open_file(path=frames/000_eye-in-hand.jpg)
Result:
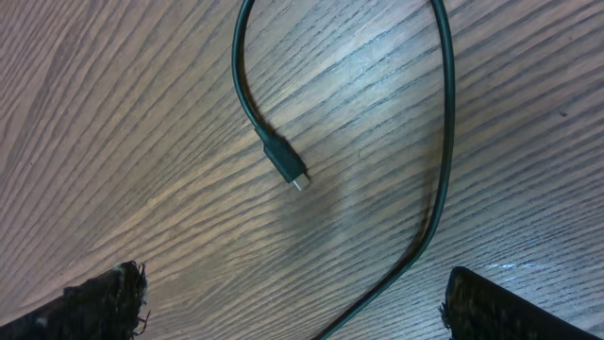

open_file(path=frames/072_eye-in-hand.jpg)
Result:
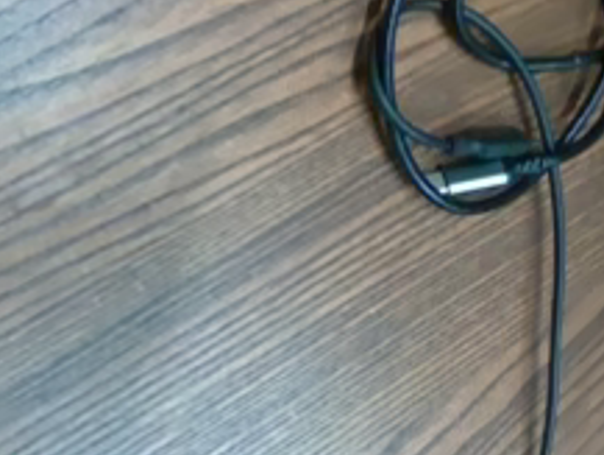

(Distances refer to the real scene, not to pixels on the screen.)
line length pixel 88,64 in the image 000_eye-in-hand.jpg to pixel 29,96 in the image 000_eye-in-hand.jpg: 6.8 centimeters
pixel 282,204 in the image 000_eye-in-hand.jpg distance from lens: 17.7 centimeters
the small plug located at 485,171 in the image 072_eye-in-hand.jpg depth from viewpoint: 30.7 centimeters
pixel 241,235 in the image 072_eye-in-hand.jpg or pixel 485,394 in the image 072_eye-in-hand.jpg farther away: Pixel 485,394 in the image 072_eye-in-hand.jpg
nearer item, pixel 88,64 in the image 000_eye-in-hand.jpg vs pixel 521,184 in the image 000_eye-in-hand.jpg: Pixel 521,184 in the image 000_eye-in-hand.jpg
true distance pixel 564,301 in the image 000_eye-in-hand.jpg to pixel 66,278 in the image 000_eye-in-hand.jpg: 35.0 centimeters
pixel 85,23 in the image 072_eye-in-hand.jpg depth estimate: 25.0 centimeters
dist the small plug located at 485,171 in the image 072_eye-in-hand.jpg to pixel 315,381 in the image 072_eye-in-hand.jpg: 9.1 centimeters
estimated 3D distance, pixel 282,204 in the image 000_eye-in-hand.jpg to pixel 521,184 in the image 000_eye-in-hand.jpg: 11.7 centimeters
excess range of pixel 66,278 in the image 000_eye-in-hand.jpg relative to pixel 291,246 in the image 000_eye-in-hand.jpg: 8.2 centimeters
